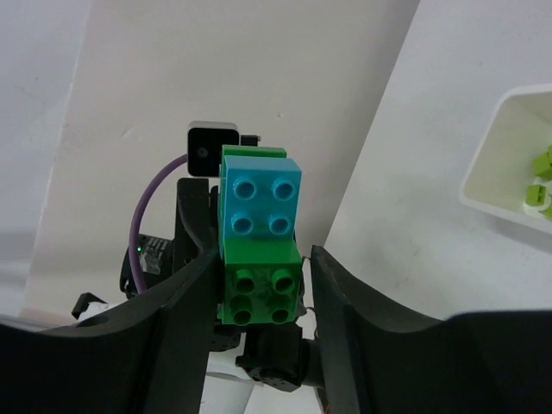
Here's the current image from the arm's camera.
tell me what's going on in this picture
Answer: a black gripper holds blue and green studded toy bricks in front of some black robot hardware, with a white bin of green pieces off to the right.
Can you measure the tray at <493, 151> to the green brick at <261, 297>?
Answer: about 246 millimeters
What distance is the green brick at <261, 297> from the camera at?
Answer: about 136 millimeters
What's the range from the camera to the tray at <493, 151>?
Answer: about 277 millimeters
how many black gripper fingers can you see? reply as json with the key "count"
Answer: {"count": 2}
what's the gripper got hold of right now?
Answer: blue and green toy bricks
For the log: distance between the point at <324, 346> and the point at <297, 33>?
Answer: about 663 millimeters
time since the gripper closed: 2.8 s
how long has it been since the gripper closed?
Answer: 2.8 seconds
